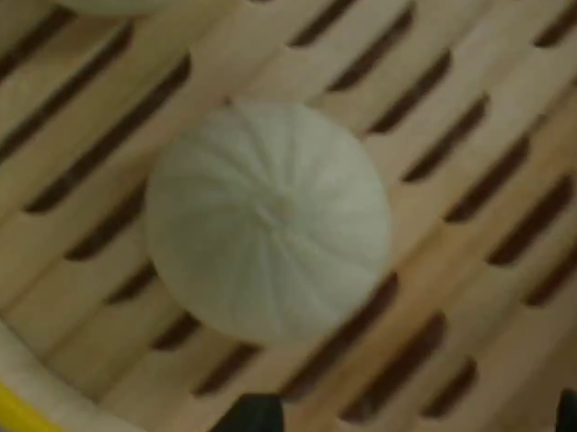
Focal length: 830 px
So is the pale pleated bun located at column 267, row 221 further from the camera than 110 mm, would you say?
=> yes
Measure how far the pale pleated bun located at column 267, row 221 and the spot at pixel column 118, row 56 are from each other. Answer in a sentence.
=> As the crow flies, the pale pleated bun located at column 267, row 221 to the spot at pixel column 118, row 56 is 59 mm.
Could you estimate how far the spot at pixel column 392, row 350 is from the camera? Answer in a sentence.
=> Along the camera's viewing axis, the spot at pixel column 392, row 350 is 197 mm out.
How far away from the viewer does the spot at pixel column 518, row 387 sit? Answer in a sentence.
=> Relative to the camera, the spot at pixel column 518, row 387 sits at a depth of 196 mm.
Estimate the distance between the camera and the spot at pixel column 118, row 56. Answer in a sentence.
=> The spot at pixel column 118, row 56 has a depth from the camera of 201 mm.
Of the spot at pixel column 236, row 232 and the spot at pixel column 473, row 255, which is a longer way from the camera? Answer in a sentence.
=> Of the spot at pixel column 236, row 232 and the spot at pixel column 473, row 255, the camera is farther from the spot at pixel column 473, row 255.
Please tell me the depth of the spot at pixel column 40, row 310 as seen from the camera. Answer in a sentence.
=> The camera sees the spot at pixel column 40, row 310 at a depth of 193 mm.
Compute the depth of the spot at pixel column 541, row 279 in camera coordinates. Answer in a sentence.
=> The distance from the camera to the spot at pixel column 541, row 279 is 199 mm.
